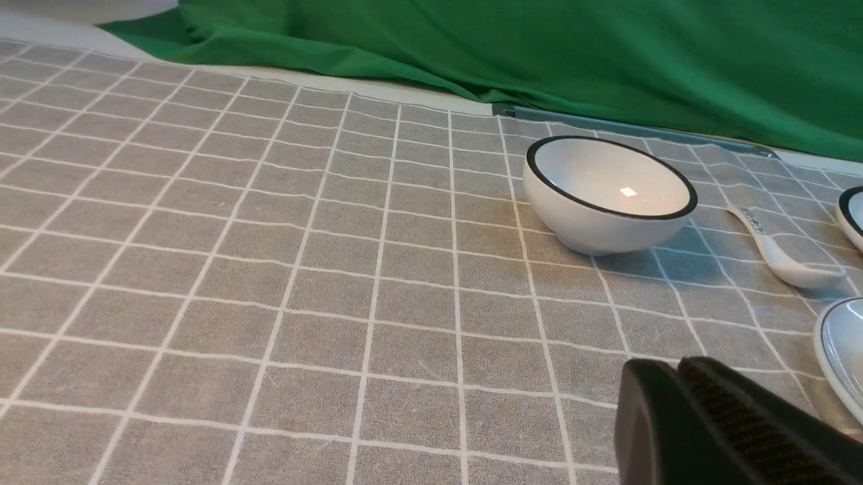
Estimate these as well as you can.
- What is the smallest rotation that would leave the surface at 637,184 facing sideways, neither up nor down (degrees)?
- 41°
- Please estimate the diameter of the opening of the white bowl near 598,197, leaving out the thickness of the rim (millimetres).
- 104 mm
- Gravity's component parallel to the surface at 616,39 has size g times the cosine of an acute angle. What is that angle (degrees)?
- 0°
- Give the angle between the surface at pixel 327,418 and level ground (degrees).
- 0°
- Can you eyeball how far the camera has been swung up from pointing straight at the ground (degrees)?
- 56°
